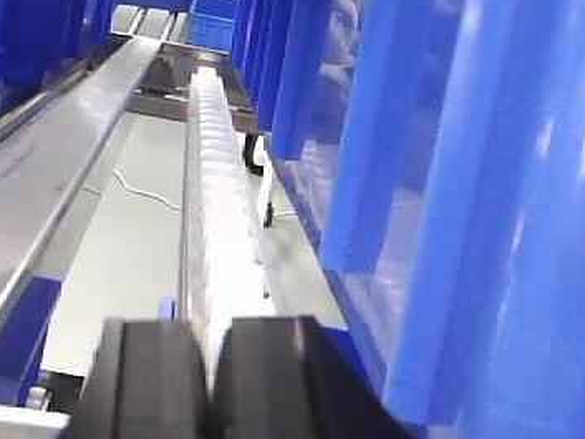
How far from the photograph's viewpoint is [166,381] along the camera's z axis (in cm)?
9.5

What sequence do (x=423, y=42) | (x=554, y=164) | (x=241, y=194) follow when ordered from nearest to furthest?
(x=554, y=164), (x=423, y=42), (x=241, y=194)

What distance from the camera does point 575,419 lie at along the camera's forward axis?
0.20 meters

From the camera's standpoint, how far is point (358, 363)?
11.52 inches

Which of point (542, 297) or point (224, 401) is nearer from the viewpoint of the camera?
point (224, 401)

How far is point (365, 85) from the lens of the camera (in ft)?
0.91

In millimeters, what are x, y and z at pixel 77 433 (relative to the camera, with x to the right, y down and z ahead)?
(-22, 22, 86)

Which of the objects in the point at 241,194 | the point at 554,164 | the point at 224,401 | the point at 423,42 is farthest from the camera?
the point at 241,194

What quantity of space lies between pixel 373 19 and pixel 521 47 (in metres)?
0.09

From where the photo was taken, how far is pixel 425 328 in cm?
22.0

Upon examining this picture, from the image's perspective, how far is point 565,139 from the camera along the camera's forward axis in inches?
7.17

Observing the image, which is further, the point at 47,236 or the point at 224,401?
the point at 47,236

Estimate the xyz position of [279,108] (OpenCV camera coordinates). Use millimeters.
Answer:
(-8, -65, 484)

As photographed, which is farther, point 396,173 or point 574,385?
point 396,173

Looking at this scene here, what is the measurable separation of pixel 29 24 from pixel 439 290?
0.49m

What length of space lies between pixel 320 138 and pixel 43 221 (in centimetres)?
14.4

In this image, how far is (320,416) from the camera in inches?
3.49

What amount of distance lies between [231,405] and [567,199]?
0.12m

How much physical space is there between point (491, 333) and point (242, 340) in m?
0.11

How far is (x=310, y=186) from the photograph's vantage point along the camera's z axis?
415 mm

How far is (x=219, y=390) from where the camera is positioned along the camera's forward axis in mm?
95

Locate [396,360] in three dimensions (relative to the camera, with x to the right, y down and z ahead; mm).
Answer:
(27, 37, 225)

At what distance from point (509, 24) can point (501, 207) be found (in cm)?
4.2
